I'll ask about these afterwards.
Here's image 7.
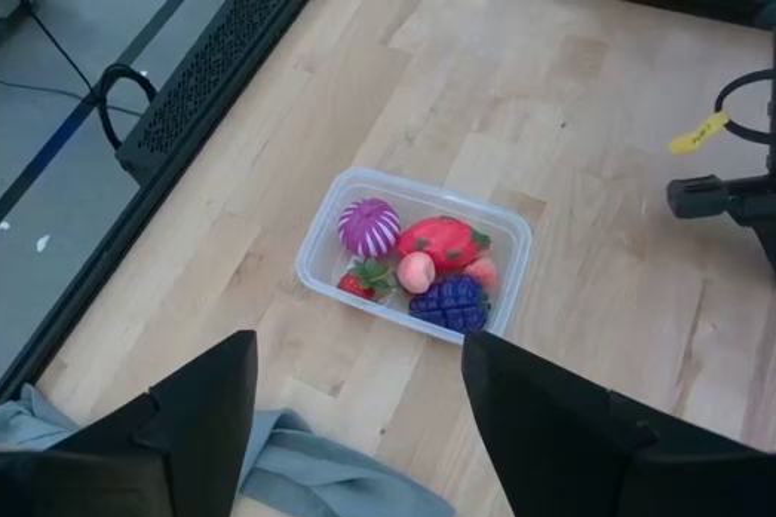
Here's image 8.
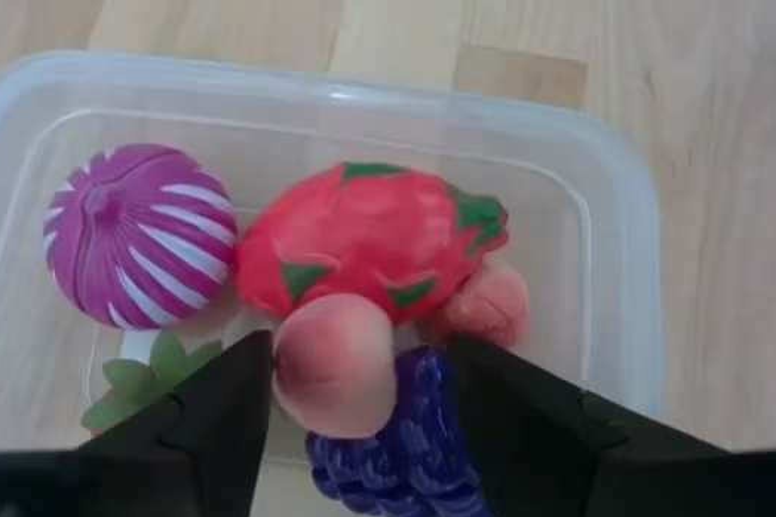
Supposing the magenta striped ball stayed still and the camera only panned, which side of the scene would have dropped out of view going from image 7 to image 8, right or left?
left

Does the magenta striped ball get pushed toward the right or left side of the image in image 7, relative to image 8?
right

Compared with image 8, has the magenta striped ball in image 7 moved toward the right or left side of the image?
right

